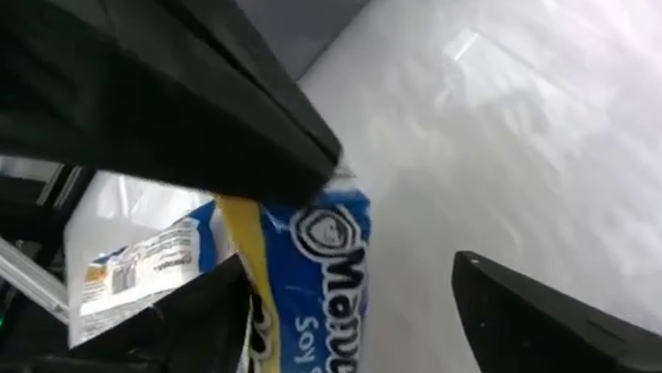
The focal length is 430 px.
farther of the point at 128,274 and the point at 231,28: the point at 128,274
depth of the point at 173,56: 5 centimetres
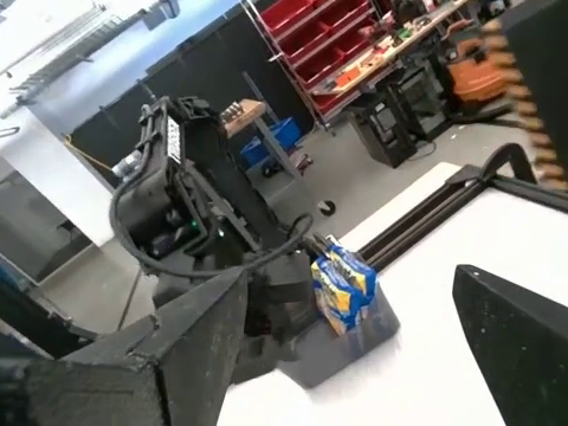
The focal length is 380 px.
farther of the point at 544,312 and the point at 189,102: the point at 189,102
depth of the point at 81,96: 437 centimetres
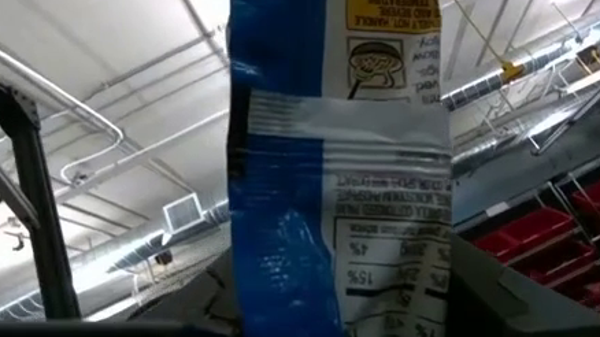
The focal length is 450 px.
farther of the point at 577,130 and the point at 328,7: the point at 577,130
depth of the point at 208,44: 270 centimetres
